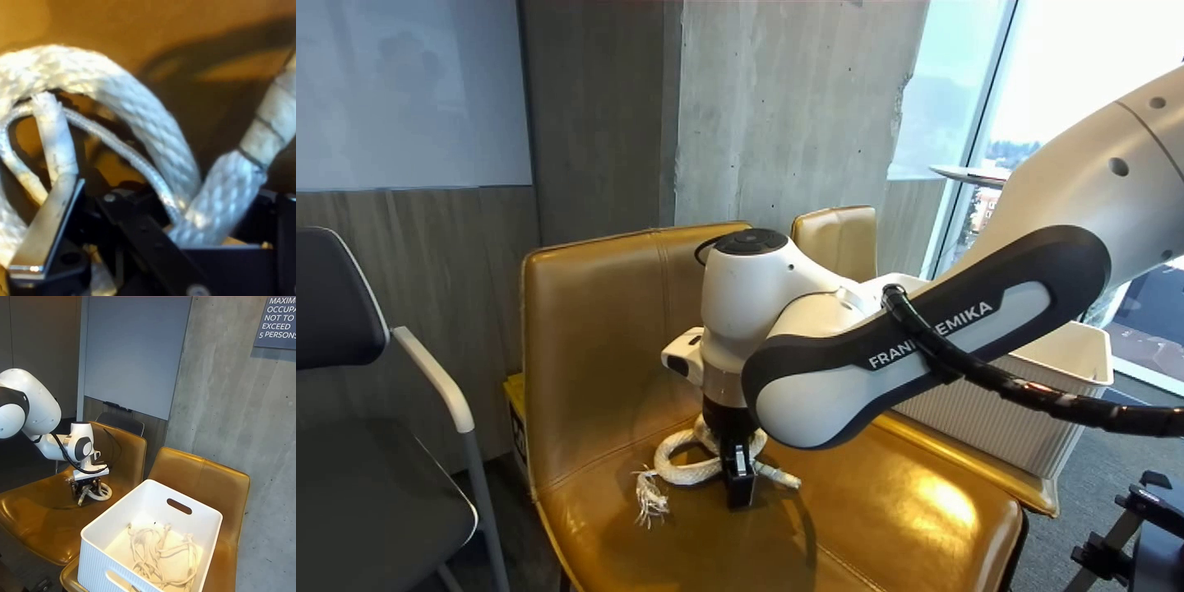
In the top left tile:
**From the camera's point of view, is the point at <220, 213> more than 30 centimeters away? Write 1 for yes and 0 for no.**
0

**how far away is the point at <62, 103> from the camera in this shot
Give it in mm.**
135 millimeters

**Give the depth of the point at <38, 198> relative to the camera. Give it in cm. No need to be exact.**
14 centimeters

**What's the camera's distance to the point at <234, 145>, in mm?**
142 millimeters

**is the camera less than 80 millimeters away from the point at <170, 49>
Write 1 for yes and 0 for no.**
0

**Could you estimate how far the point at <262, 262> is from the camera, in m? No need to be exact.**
0.09 meters

